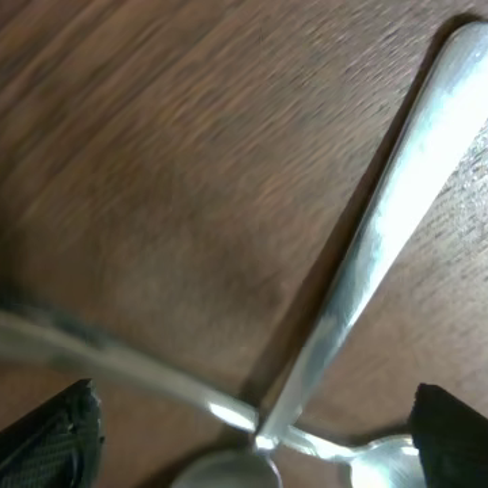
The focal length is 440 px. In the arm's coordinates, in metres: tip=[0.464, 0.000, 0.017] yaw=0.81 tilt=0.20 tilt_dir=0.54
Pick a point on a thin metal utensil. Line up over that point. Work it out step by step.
Thin metal utensil: at (477, 65)
Spot straight below the gripper: (237, 335)
Offset right in the picture ≈ 0.052 m
Offset up in the picture ≈ 0.065 m
Picture right, in the arm's axes = (cos(yaw), sin(yaw)) = (cos(0.81), sin(0.81)) = (0.689, 0.724)
Picture up, in the arm's axes = (-sin(yaw), cos(yaw)) = (-0.724, 0.689)
Move = offset right · picture right + offset up · picture up = 0.052 · (0.689, 0.724) + 0.065 · (-0.724, 0.689) = (-0.011, 0.082) m
New position = tip + move = (0.464, 0.000) + (-0.011, 0.082) = (0.453, 0.082) m
Distance to move = √((-0.011)² + 0.082²) = 0.083 m
Lined up before the move (within 0.02 m)? 0.083 ≥ 0.02, so no
